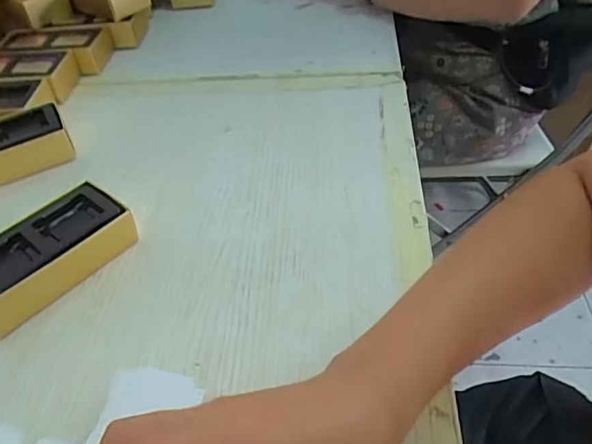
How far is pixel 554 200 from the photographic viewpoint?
0.312m

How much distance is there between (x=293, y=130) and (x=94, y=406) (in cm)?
28.2

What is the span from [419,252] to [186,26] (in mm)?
488

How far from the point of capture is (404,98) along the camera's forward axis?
48.5 centimetres

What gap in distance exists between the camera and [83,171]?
1.471 feet

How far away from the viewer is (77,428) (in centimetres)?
28.3

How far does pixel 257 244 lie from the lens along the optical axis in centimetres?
37.6

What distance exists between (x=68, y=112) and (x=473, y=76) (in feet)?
1.938

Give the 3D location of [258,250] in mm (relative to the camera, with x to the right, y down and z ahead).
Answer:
(-27, 20, 371)

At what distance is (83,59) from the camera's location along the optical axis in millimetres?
550

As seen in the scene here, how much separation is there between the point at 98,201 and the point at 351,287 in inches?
7.47

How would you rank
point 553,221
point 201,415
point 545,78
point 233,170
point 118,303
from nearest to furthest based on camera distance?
point 201,415, point 553,221, point 118,303, point 233,170, point 545,78

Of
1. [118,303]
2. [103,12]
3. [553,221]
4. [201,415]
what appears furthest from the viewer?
[103,12]

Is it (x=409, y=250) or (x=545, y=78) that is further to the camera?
(x=545, y=78)

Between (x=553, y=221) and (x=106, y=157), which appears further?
(x=106, y=157)

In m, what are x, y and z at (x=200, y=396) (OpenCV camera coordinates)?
(-0.052, 0.095, 0.283)

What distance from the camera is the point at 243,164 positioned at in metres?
0.431

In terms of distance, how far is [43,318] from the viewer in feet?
1.092

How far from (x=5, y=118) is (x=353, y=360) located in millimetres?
387

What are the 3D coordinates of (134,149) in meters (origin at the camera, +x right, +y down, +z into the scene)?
(-0.146, -0.066, 0.463)

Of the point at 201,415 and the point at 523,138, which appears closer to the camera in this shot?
the point at 201,415

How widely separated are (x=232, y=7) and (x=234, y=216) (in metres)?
0.384

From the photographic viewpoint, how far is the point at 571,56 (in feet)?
2.516
